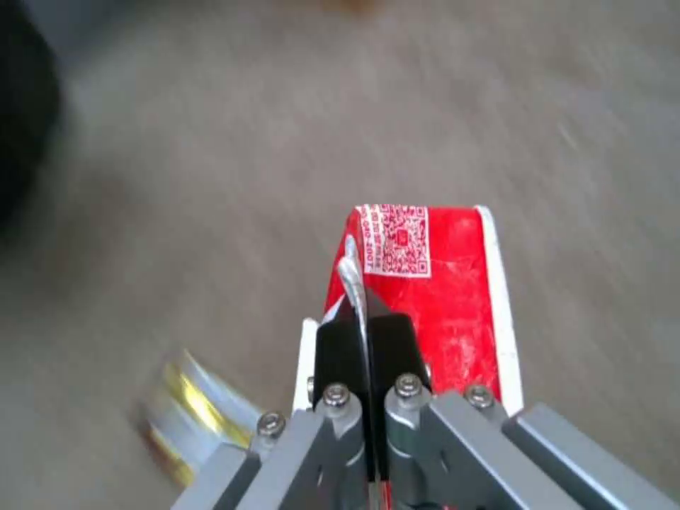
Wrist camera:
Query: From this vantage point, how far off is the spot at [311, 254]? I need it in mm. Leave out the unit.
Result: 397
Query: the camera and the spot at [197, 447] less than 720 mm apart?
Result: Yes
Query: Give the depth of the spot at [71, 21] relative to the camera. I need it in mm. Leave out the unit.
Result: 700
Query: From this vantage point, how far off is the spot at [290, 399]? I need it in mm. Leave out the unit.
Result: 314
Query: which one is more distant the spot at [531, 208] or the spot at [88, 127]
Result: spot at [88, 127]
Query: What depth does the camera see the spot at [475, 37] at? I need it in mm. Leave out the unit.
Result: 610
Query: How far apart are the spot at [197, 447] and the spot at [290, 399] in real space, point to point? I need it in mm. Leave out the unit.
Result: 82
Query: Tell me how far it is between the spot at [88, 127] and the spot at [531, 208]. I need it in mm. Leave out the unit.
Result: 681
